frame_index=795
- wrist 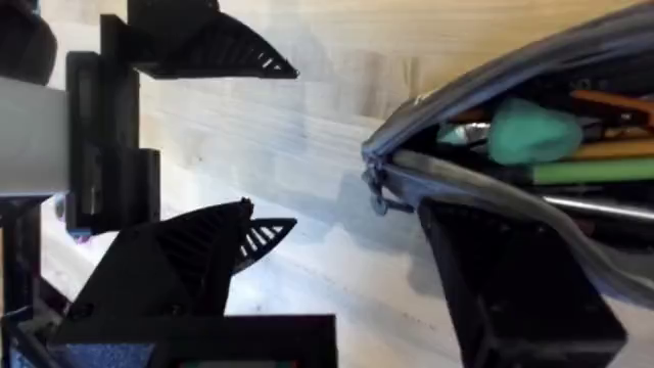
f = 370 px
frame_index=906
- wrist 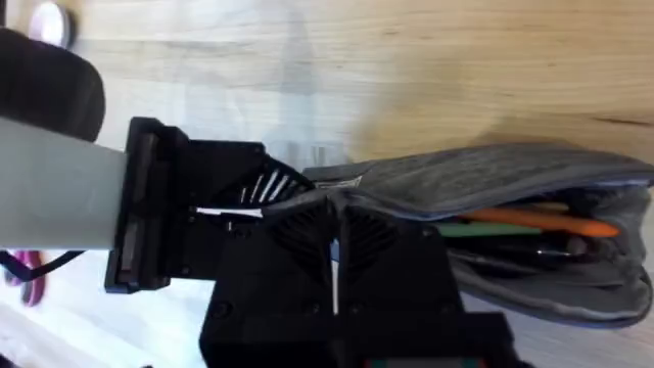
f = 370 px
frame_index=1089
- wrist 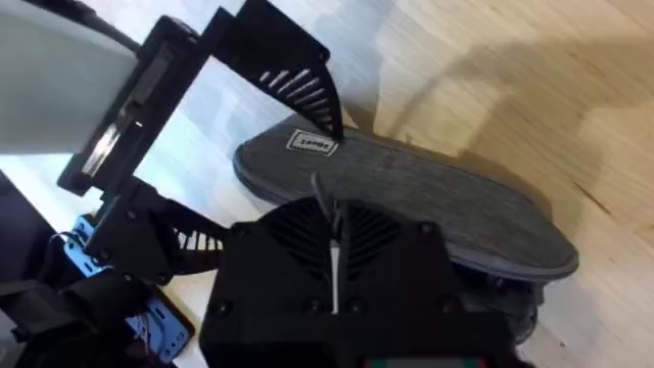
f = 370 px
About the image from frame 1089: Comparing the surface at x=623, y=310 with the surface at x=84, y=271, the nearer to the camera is the surface at x=623, y=310.
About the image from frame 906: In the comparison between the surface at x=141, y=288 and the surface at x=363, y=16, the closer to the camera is the surface at x=141, y=288.
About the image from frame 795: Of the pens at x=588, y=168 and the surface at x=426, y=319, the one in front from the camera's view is the pens at x=588, y=168.
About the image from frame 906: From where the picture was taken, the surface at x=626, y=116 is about 241 mm away.
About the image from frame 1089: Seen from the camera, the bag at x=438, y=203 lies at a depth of 229 mm.
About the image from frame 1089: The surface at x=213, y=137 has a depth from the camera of 367 mm.
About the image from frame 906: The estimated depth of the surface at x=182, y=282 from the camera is 415 mm.
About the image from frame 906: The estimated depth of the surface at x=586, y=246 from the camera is 228 mm.
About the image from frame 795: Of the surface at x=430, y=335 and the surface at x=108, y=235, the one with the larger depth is the surface at x=108, y=235.
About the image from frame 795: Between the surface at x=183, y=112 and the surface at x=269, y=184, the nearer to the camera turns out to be the surface at x=269, y=184.
